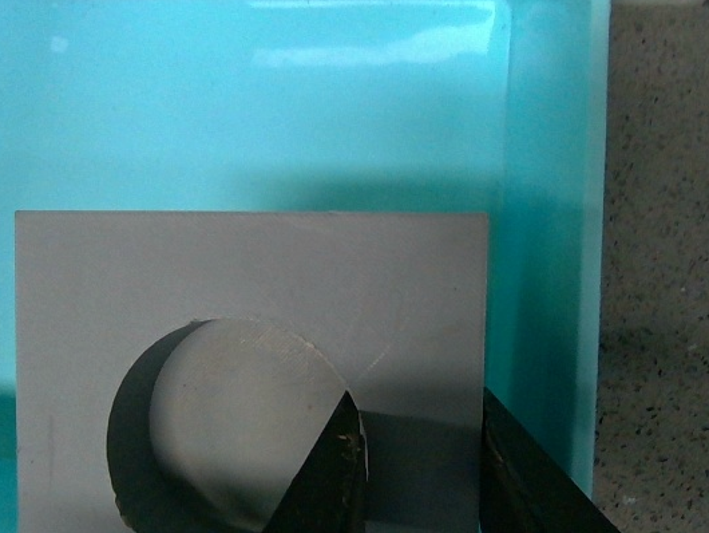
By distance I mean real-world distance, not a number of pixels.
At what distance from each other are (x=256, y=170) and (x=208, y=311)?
14.7cm

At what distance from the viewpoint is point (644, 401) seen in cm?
19.5

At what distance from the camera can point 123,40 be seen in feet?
0.835

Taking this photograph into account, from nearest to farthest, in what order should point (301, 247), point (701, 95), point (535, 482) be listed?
point (535, 482) → point (301, 247) → point (701, 95)

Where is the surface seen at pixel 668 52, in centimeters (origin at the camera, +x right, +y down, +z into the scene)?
(12.8, -8.7, 21.8)

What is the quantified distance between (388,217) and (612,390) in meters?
0.151

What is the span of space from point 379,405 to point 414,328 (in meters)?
0.014

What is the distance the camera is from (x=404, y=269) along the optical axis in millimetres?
89

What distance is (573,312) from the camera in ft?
0.367

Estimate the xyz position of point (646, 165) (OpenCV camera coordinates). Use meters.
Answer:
(0.116, -0.040, 0.211)

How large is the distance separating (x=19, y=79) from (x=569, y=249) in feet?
0.878

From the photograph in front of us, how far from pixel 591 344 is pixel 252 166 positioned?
0.168m

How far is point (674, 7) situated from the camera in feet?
0.727

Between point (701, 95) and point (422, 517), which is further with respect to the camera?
point (701, 95)

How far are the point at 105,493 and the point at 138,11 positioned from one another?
0.235 metres

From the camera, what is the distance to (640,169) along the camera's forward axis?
21.1 centimetres

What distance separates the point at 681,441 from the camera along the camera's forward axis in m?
0.190

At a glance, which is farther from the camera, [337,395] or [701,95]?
[701,95]

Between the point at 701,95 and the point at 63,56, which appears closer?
the point at 701,95

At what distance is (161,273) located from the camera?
0.313 ft

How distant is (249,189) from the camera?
231 millimetres

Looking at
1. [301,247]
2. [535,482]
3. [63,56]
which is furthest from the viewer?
[63,56]

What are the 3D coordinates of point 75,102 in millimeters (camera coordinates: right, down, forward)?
(-131, -77, 252)
